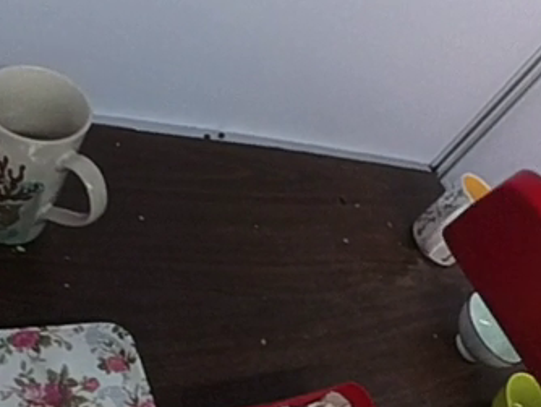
Work out how far the surface at <287, 143> is from the camera's viewpoint. [metres] Roughly is fine. 0.81 m.
In the actual world, the surface at <206, 339> is how far from the surface at <313, 28>? [metres] Roughly is fine. 0.40 m.
Find the depth of the surface at <4, 315>. [metres] Roughly is fine. 0.41 m.
Estimate the real-world distance between the surface at <18, 172> and the surface at <4, 315>. [metres] Roughly is fine. 0.12 m.
The surface at <313, 28> — depth? [metres] Roughly is fine. 0.66 m.
Find the depth of the surface at <523, 222>. [metres] Roughly is fine. 0.20 m.
How far is the surface at <206, 339> from where the picture was taken? [metres] Roughly is fine. 0.50 m.
Any idea how far the surface at <371, 255> is from the surface at <523, 222>? [metres] Roughly is fine. 0.52 m.
